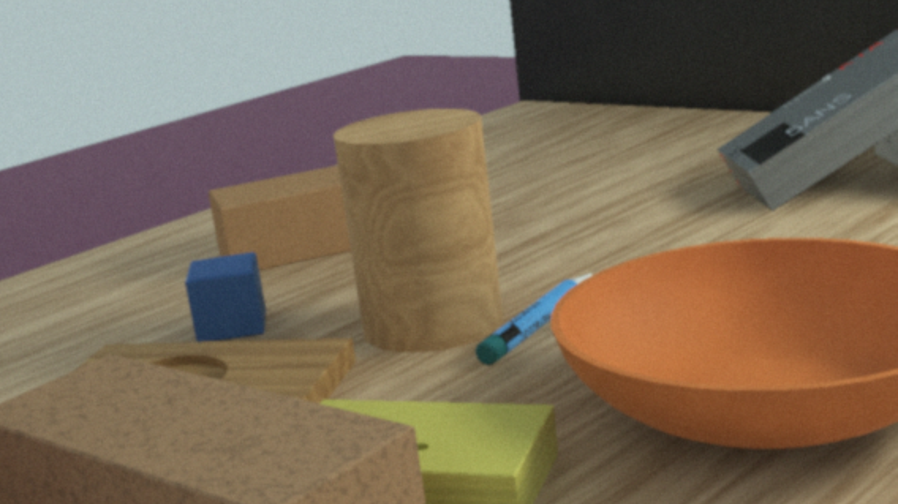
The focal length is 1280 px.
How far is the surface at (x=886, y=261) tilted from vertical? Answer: 16 degrees
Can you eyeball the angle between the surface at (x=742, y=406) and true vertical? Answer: 19 degrees
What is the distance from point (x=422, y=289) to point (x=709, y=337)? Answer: 11 centimetres
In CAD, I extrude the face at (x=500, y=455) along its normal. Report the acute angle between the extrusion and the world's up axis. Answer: 0 degrees
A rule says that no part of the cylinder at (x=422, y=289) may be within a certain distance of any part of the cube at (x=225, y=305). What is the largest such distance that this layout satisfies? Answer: 5 centimetres
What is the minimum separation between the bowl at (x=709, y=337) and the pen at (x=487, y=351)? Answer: 4 centimetres
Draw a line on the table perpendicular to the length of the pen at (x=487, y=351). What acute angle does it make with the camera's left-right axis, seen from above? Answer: 33 degrees
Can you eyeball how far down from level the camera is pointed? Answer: 17 degrees
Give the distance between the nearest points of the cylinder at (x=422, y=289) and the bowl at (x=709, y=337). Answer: 6 centimetres
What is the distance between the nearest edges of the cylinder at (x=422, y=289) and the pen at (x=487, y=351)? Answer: 1 centimetre
